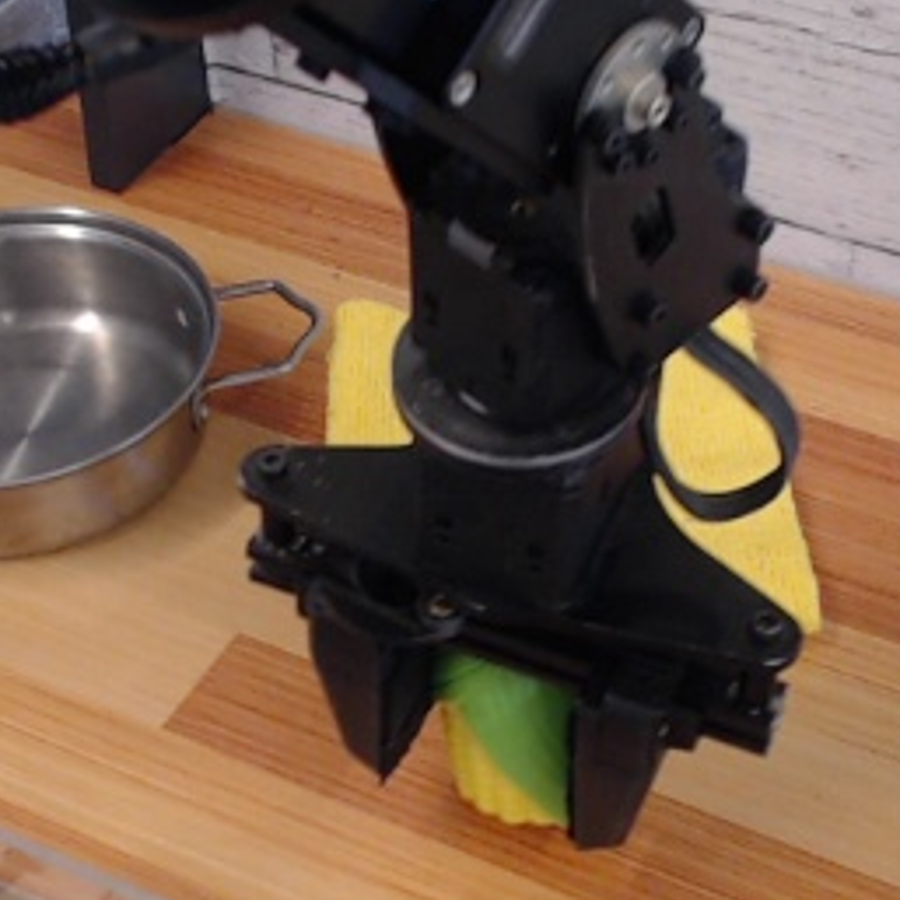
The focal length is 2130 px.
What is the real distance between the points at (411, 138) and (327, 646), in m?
0.11
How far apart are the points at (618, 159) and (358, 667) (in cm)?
13.7
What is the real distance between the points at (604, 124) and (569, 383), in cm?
5.7
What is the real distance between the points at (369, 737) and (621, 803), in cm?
5.1
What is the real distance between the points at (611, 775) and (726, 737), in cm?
2.2
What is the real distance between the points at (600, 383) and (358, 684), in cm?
9.2
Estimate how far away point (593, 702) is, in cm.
36.6
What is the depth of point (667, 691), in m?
0.36
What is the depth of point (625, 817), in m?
0.39
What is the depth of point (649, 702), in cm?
36.2
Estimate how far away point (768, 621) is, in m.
0.35
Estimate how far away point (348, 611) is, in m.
0.38
